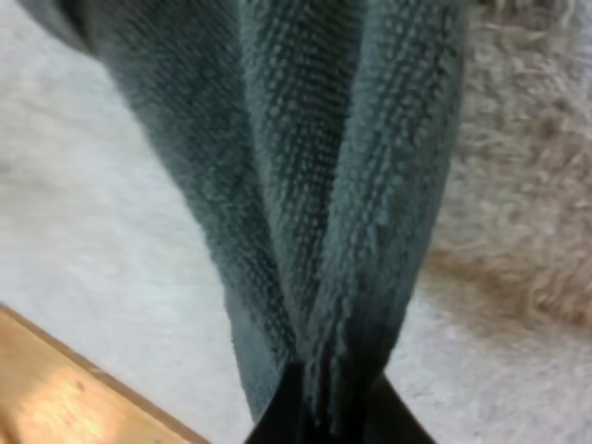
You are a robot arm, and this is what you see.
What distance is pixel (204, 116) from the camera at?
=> 6.2 inches
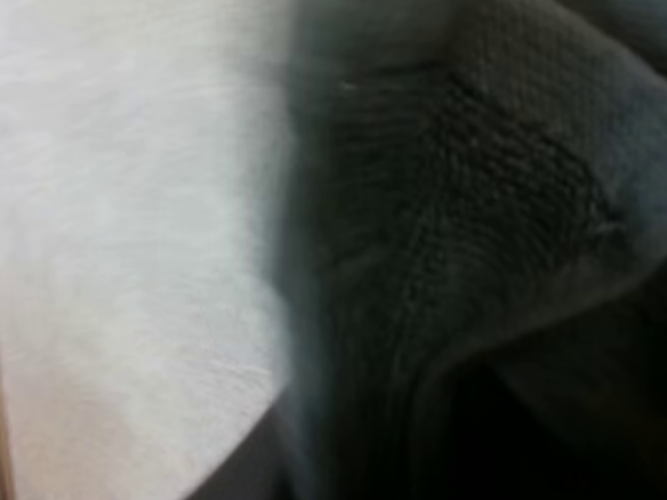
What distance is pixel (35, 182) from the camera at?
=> 15.0 inches
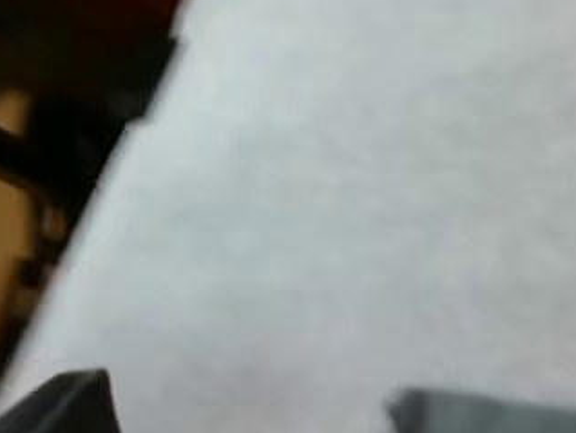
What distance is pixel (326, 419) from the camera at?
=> 17.3 inches
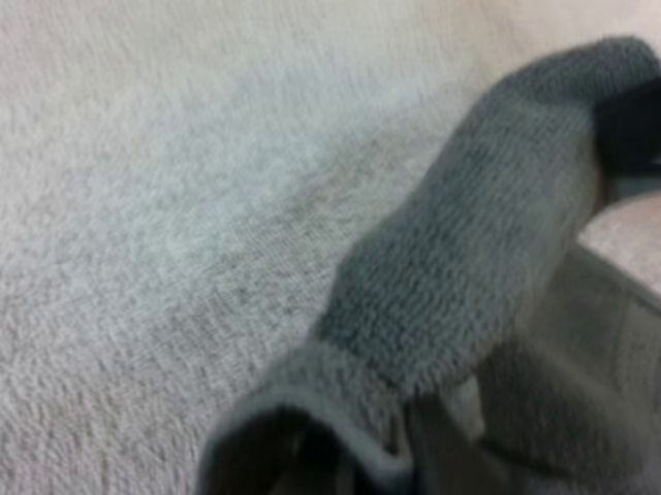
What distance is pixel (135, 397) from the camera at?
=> 6.6 inches
